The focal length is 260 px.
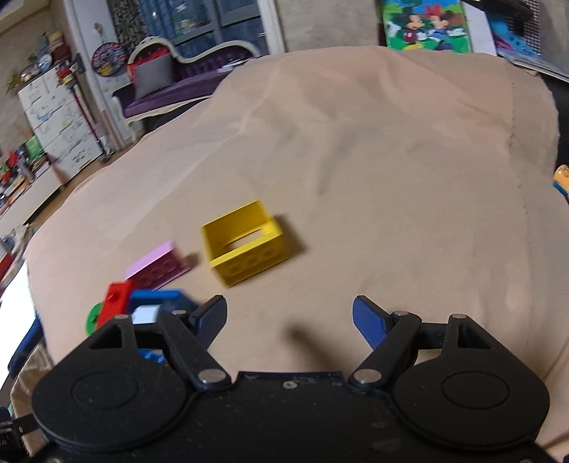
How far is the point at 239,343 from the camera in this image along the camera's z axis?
0.635ft

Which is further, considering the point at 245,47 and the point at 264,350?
the point at 245,47

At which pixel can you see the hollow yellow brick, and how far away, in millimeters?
[249, 246], 215 millimeters

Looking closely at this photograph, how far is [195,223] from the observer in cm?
30.9

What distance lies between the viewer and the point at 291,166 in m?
0.341

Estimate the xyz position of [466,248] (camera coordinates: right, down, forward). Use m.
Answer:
(0.164, 0.013, 0.211)

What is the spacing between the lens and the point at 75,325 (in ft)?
0.810

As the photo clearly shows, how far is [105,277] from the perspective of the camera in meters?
0.287

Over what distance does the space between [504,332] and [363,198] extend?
196mm

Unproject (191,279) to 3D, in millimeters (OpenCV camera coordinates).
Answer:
(-100, 45, 249)

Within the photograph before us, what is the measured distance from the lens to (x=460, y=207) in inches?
9.69

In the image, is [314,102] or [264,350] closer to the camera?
[264,350]

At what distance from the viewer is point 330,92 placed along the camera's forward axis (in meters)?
0.457

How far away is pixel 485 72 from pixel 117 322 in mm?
650

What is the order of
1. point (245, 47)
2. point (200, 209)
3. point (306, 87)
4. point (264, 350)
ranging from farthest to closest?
point (245, 47)
point (306, 87)
point (200, 209)
point (264, 350)

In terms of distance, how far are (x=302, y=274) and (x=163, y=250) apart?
0.138 metres

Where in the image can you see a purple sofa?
[185,82]

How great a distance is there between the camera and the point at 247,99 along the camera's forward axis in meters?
0.545

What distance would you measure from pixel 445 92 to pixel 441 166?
21.3 centimetres
